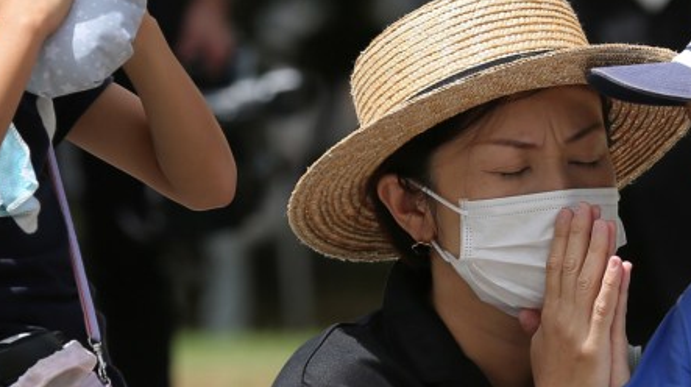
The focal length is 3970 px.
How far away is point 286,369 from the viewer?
560cm

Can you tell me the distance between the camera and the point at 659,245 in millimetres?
7935

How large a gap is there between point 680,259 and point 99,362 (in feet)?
9.10

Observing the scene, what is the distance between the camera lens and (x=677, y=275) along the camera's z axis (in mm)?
7759

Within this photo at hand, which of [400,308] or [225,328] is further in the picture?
[225,328]

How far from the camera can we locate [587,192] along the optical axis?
215 inches

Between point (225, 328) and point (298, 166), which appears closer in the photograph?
point (298, 166)

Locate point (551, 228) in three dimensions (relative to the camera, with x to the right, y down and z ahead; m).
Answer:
(0.28, 0.05, 5.40)

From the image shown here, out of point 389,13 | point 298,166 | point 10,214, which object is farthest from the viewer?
point 389,13

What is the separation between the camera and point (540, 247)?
213 inches

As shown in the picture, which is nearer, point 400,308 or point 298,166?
point 400,308

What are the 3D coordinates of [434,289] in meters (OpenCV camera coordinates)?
(0.13, 0.14, 5.73)

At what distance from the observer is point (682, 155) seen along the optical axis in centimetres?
803

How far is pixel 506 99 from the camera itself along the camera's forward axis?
548 cm

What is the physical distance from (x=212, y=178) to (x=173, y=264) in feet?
17.8

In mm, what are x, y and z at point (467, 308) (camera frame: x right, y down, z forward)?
(172, 162, 5597)

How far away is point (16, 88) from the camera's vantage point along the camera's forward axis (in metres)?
4.81

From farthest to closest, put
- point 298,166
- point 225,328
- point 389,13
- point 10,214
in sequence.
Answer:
1. point 389,13
2. point 225,328
3. point 298,166
4. point 10,214

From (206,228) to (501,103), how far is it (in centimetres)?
486

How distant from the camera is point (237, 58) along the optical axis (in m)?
10.7

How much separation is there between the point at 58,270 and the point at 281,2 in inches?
1250

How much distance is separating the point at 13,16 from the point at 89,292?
0.68 metres

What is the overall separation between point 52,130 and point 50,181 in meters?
0.08
